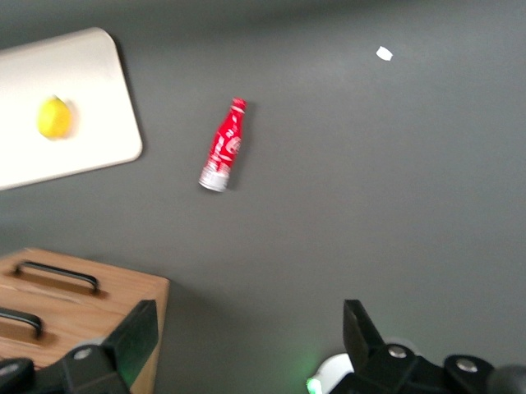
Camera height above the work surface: 67.4 cm
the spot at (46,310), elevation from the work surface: 20.8 cm
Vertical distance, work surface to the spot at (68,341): 26.2 cm
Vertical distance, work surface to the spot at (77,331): 23.9 cm
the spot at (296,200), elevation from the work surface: 0.0 cm
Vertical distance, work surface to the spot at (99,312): 18.3 cm
